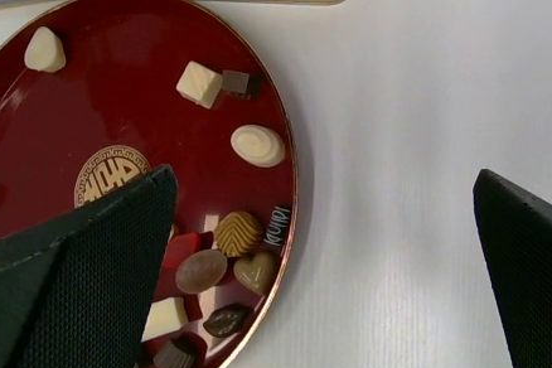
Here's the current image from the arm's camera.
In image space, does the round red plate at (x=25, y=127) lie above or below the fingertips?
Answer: above
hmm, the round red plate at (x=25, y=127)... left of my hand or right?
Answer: left
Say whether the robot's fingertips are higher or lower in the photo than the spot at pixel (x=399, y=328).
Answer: higher
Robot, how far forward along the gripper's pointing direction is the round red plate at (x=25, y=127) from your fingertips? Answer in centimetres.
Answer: 16.6 centimetres
